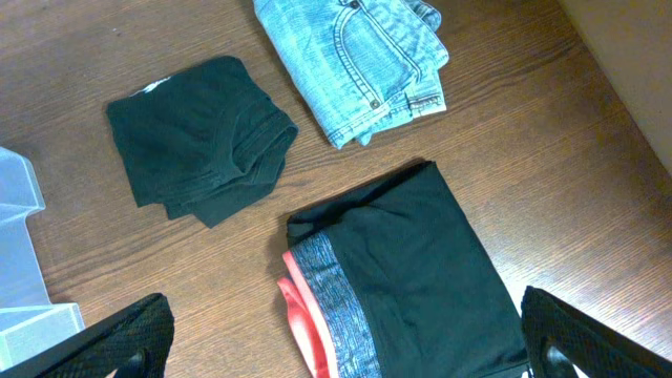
Horizontal side of the fingertips where the teal garment at pixel (204, 132) appears: left
In image coordinates, the black garment at pixel (412, 256) lies on the following side of the gripper: right.
Going from the teal garment at pixel (204, 132) to the blue garment at pixel (362, 51) in camera left/right, up/down and forward/back terms: 6.2 inches to the right, 3.4 inches up and 0.5 inches forward.
Toward the black garment at pixel (412, 256), the blue garment at pixel (362, 51) must move in the image in this vertical direction: down.
